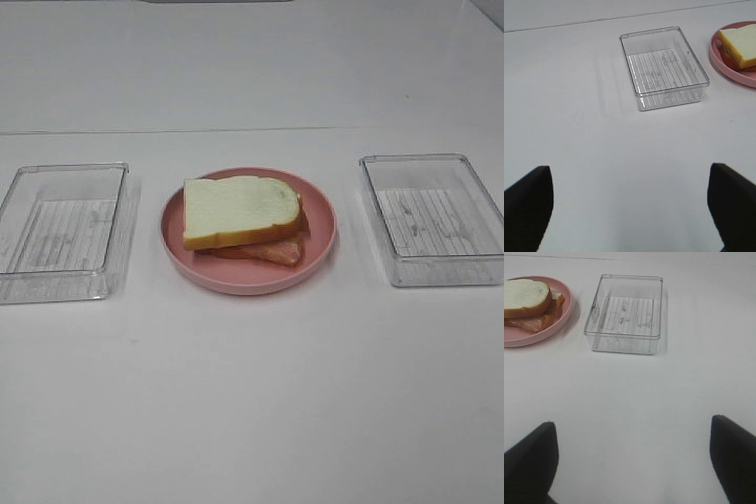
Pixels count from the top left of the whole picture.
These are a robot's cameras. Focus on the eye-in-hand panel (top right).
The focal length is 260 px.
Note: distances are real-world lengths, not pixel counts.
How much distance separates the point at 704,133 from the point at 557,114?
26.4 cm

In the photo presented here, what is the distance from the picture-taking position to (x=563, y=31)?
0.652 metres

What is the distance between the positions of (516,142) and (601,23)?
390 mm

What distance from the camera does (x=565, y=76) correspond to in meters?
0.544

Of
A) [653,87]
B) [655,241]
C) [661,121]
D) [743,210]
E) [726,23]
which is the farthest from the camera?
[726,23]

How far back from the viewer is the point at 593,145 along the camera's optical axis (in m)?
0.430

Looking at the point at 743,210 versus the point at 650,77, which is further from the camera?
the point at 650,77

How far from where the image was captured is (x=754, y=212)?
8.4cm

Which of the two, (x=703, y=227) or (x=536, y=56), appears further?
(x=536, y=56)

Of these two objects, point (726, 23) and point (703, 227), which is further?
point (726, 23)

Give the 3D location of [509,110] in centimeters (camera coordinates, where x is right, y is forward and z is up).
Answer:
(-22.7, 48.8, 2.9)

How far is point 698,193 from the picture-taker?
14.66 inches

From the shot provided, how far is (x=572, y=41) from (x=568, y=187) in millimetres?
382

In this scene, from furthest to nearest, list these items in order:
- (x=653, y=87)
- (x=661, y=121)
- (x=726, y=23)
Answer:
(x=726, y=23) > (x=653, y=87) > (x=661, y=121)

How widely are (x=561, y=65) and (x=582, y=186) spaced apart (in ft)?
0.979

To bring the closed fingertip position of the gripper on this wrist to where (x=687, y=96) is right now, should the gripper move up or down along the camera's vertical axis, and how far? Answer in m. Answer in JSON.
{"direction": "up", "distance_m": 0.080}

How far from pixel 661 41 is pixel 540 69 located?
274 millimetres

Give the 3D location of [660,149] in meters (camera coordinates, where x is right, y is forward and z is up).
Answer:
(0.049, 0.420, -0.038)

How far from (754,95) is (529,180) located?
0.480m

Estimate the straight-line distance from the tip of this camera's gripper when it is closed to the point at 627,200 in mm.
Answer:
260

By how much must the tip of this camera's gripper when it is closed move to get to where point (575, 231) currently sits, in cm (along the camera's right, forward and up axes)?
(-7.1, 22.5, -11.1)

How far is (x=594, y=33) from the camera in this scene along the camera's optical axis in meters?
0.639

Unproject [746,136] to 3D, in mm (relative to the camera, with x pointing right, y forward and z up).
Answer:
(192, 430, -17)

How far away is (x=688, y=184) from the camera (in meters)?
0.381

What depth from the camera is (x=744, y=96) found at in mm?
487

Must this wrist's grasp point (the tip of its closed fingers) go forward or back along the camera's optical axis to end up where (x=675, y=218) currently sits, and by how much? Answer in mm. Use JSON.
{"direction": "forward", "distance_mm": 230}

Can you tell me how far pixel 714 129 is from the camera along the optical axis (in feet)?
1.453
